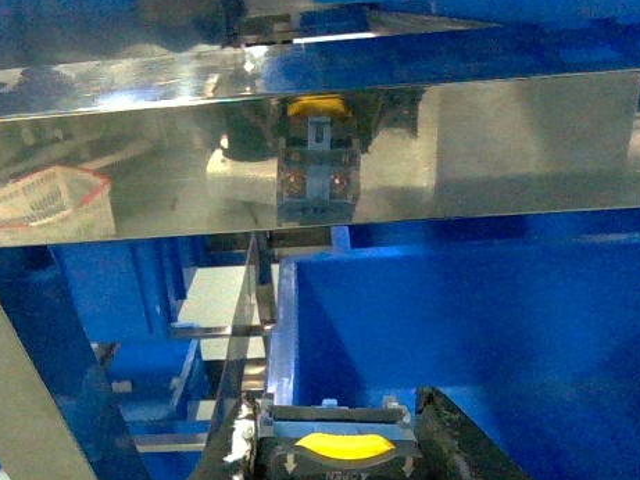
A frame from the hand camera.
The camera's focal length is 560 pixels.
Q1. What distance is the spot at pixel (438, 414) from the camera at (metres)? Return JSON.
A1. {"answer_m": 0.084}

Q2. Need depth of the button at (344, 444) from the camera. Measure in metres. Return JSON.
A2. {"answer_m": 0.088}

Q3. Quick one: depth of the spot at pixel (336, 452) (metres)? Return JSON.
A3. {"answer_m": 0.085}

